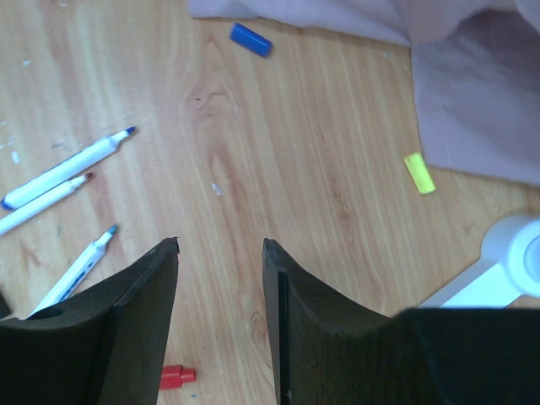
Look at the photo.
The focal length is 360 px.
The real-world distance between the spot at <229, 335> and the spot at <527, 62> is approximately 30.4 centimeters.
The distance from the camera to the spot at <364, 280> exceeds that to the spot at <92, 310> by 21.5 centimeters.
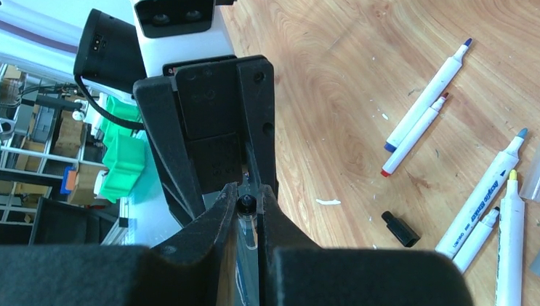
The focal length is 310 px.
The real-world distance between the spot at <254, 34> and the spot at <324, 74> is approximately 21.8 centimeters.
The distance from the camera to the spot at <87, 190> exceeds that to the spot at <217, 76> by 371.3 centimeters.
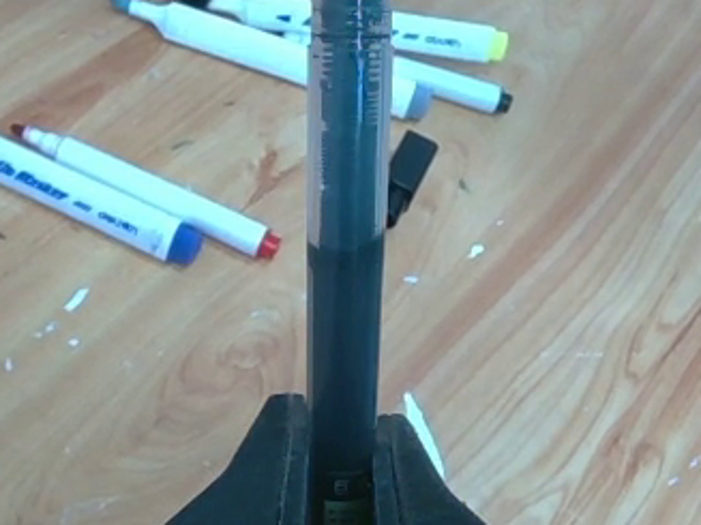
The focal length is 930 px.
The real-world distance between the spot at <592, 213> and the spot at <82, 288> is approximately 17.2 centimeters.
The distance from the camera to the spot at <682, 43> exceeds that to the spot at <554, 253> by 7.4 centimeters.
